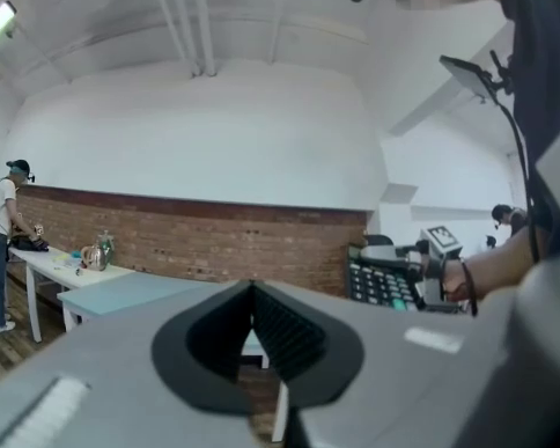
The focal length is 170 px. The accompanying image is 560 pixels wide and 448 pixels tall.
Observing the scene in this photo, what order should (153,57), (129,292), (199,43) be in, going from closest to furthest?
(129,292)
(199,43)
(153,57)

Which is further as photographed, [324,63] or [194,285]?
[324,63]

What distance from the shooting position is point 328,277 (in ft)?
5.189

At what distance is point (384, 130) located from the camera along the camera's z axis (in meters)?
1.452

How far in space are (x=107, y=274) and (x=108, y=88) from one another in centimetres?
206.2

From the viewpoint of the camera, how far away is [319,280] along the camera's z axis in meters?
1.561

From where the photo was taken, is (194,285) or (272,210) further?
(272,210)

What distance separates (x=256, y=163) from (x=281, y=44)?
1.393 meters

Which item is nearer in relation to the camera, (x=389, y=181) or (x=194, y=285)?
(x=194, y=285)

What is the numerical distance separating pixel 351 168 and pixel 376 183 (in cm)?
27.7

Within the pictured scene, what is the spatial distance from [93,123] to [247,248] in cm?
209.3

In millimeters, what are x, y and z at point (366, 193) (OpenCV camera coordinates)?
(797, -257, 1561)

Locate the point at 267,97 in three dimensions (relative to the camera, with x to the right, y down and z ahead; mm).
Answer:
(-81, -1210, 1434)

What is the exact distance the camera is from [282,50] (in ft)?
4.476

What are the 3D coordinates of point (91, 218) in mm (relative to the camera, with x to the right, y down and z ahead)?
(-1782, 15, 1123)

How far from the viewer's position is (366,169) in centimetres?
158.6

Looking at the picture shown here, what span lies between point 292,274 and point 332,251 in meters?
0.421

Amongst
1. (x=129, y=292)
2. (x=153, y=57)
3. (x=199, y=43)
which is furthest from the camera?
(x=153, y=57)

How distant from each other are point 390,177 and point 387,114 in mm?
651

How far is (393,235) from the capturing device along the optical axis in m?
1.536

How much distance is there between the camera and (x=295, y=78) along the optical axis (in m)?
1.525

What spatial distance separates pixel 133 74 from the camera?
111.9 cm

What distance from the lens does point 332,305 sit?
0.282 feet
